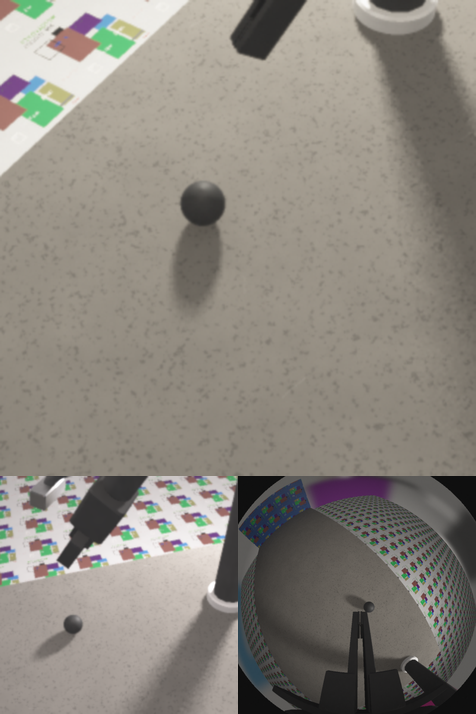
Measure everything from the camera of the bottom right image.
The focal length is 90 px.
Distance of the ball at 369,607 from the lens?
About 28.3 cm.
Looking at this photo, would you say the spot at pixel 366,536 is nearer to the camera than the spot at pixel 292,639? Answer yes or no.
No.
Distance of the spot at pixel 359,675 from the lens?
About 25.9 cm.
Which is closer to where the photo was taken from, the spot at pixel 396,543 or the spot at pixel 342,628?
The spot at pixel 342,628.
What distance separates the spot at pixel 335,563 from the camera?
About 36.3 cm.
Measure the straight-line distance from the ball at 369,607 to the spot at pixel 335,563.
About 24.0 cm.
how far away is the spot at pixel 333,608 from the camera in this shot
About 32.2 cm.
How far is it from the spot at pixel 292,639 over to the spot at pixel 366,536?
About 197.8 cm.
